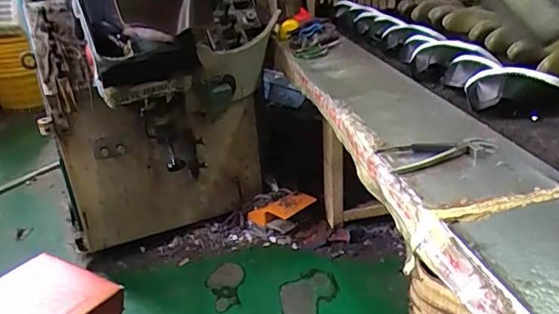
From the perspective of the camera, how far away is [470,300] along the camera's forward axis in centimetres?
55.4

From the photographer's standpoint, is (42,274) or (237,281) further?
(237,281)

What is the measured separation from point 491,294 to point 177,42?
3.868ft

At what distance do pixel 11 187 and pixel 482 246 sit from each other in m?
2.561

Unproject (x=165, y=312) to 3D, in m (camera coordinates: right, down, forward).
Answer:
(-0.360, 0.492, 1.567)

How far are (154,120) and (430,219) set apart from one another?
118.0cm

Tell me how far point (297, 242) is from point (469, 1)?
1.450m

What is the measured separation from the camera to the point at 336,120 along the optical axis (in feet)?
3.496

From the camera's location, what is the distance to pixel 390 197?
78.8cm

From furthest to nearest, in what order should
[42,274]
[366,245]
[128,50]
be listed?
[366,245] > [128,50] > [42,274]

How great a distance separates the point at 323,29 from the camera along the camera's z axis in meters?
1.776

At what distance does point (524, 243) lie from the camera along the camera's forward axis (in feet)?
1.979

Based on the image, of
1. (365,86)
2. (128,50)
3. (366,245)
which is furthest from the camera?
(366,245)

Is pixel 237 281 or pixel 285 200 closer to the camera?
pixel 237 281

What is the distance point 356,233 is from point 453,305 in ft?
2.069

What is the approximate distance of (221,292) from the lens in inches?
63.13

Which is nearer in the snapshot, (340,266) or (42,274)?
(42,274)

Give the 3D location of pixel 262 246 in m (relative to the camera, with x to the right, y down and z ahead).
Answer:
(-0.062, 0.333, 1.848)

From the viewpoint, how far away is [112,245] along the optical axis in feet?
6.316

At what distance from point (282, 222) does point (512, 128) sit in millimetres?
1010

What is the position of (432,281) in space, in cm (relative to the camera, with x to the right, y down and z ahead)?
(38.7, 31.5, 124.3)

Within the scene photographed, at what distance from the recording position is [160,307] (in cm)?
158.6

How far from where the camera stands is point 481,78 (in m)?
1.102
